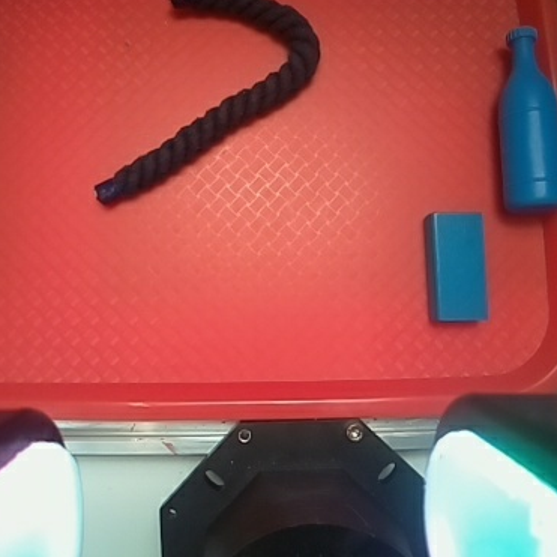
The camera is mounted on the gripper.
Query: real length of the blue block, in centimeters? Leave out the unit.
Result: 6.3
Query: Let's figure out how wide the blue block is. Give it in centimeters. Leave out the unit.
Result: 3.5
Query: Camera distance of the tray, in centimeters? Leave out the unit.
Result: 28.5
Query: What's the z-distance of the blue block from the camera, in centimeters? Leave out the unit.
Result: 28.7
